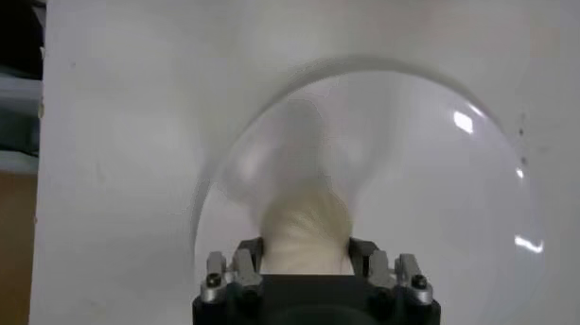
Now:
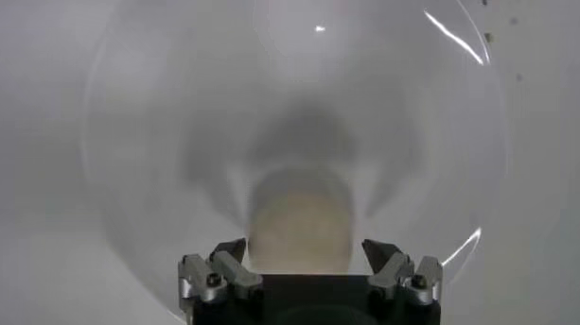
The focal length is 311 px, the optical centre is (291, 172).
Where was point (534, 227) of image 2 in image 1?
[570, 323]
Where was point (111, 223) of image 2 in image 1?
out of view
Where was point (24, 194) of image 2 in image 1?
[129, 294]
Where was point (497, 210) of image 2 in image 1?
[538, 308]
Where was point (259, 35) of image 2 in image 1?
[345, 156]
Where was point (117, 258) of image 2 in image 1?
out of view
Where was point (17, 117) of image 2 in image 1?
[128, 224]
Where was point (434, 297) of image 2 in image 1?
on the gripper
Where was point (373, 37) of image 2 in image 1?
[439, 159]
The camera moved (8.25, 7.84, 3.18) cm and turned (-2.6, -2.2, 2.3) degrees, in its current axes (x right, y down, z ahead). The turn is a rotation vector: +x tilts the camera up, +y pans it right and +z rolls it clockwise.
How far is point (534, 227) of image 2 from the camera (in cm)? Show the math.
Same point in image 1: (570, 323)
Lens distortion: small
Corrected for the turn = (570, 323) rotated by (2.6, 2.2, -2.3) degrees = (592, 299)
Parallax in y = 299 - 227 = 72 px
Pixels from centre = 299 - 172 = 127 px
Depth = (focal length * move down - pixels from centre * move ahead) / parallax = (311 * 7.84 - 127 * 3.18) / 72 = (2438.24 - 403.86) / 72 = 2034.38 / 72 = 28.3 cm
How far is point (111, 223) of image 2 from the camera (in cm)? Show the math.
Same point in image 1: out of view, so can't triangulate
Depth by eye ≈ 22.4 cm
